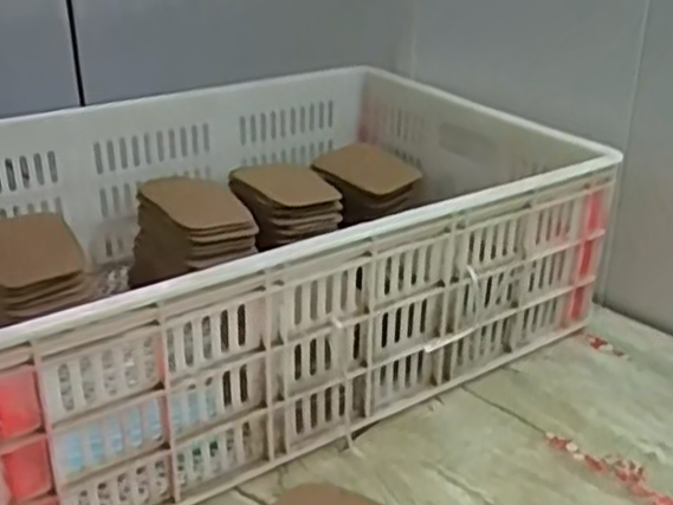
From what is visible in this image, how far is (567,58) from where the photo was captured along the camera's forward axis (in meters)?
1.348

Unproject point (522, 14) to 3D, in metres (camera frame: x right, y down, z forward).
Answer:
(0.280, -0.357, 1.269)

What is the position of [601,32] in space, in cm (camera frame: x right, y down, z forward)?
(41.6, -34.4, 131.7)

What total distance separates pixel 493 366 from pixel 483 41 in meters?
0.672

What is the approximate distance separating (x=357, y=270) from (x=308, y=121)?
18.47 inches

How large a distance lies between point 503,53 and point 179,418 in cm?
93.5

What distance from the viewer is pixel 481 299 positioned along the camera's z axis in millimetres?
754

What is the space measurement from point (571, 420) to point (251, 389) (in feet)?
0.966

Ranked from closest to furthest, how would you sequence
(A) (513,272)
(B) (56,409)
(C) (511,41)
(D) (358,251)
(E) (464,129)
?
(B) (56,409) → (D) (358,251) → (A) (513,272) → (E) (464,129) → (C) (511,41)

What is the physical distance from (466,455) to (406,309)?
13.1 cm

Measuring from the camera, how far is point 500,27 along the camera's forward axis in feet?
4.225

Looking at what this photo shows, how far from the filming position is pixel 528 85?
1395mm

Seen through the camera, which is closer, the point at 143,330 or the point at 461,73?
the point at 143,330

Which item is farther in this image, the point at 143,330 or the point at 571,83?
the point at 571,83

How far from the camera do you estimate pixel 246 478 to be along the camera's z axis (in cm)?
65.4

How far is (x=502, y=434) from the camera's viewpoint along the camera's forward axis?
0.720m

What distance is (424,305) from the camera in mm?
716

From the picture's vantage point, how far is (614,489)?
2.153 ft

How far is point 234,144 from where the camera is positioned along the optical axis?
3.402 feet

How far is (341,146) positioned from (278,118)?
4.70 inches

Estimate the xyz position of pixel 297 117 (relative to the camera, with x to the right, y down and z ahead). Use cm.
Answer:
(-4.8, -16.9, 106.6)

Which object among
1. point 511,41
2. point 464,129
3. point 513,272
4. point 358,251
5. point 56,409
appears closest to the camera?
point 56,409

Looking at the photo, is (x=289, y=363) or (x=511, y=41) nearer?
(x=289, y=363)
